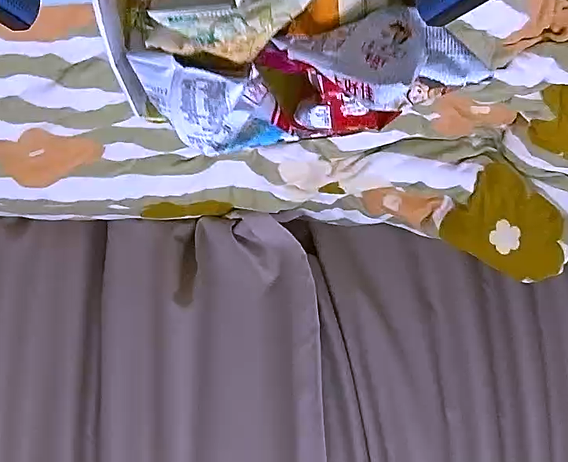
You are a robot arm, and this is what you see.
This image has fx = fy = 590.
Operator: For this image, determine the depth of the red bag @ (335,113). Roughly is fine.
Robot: The depth is 48 centimeters.
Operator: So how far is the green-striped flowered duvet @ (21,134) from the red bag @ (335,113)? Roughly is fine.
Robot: I'd say 84 centimeters.
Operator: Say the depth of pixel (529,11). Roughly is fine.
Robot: I'd estimate 78 centimeters.
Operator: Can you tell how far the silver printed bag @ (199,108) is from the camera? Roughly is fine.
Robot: I'd estimate 41 centimeters.
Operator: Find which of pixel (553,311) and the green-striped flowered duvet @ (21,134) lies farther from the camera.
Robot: Pixel (553,311).
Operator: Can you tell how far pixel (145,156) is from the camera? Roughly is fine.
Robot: 121 centimeters from the camera.
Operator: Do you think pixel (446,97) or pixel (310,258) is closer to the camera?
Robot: It looks like pixel (446,97) is nearer.
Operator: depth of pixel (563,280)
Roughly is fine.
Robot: It's 163 centimeters away.
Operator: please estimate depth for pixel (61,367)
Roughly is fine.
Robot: It's 149 centimeters away.
